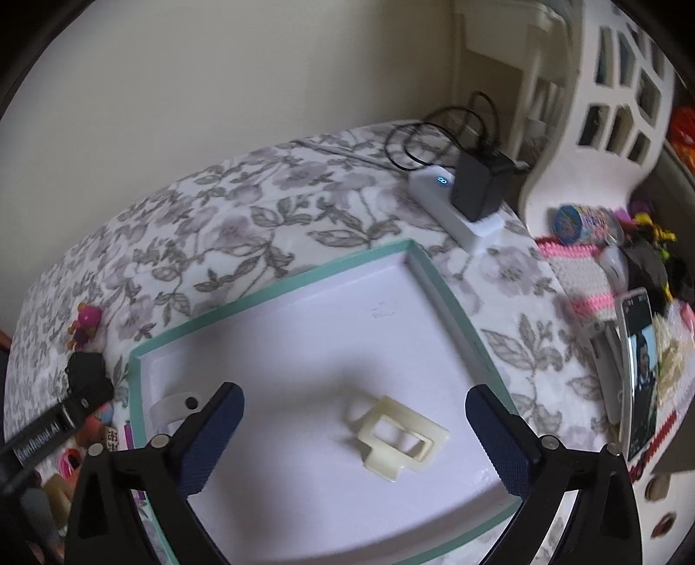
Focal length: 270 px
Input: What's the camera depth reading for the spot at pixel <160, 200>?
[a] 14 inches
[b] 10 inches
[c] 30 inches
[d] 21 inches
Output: [a] 14 inches
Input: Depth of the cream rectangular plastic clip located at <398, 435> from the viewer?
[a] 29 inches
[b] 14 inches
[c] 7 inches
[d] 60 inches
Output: [c] 7 inches
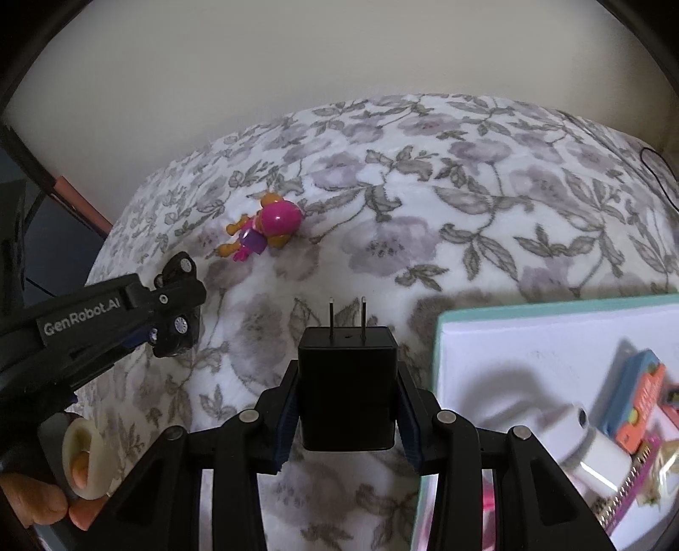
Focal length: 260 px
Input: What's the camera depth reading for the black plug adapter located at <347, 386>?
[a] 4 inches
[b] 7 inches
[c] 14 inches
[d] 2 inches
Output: [a] 4 inches
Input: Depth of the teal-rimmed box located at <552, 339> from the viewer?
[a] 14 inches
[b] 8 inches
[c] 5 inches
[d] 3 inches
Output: [c] 5 inches
